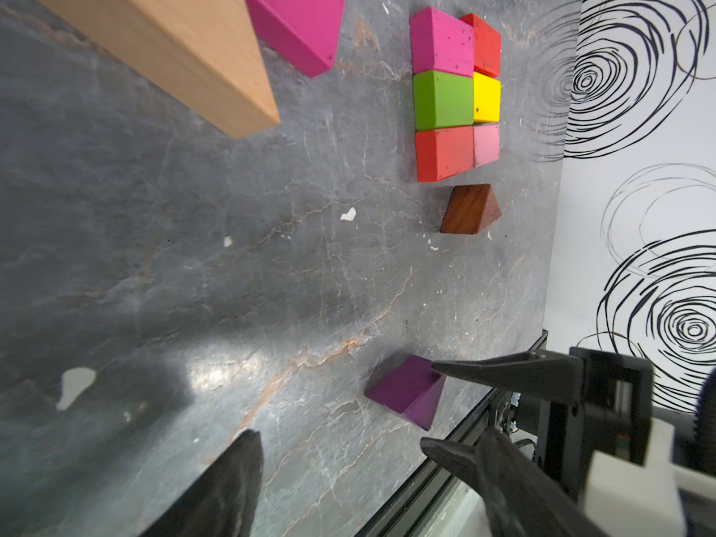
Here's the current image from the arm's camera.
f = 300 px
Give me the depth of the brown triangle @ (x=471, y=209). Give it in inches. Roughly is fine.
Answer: The depth is 9 in.
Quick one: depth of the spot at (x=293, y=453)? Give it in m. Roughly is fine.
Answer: I'd say 0.14 m.
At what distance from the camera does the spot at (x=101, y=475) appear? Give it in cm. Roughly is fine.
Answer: The depth is 9 cm.
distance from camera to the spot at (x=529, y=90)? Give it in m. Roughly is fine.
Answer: 0.37 m, roughly.
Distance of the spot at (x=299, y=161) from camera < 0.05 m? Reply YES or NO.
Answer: NO.
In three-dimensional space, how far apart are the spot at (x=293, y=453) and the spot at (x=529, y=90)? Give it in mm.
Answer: About 447 mm.
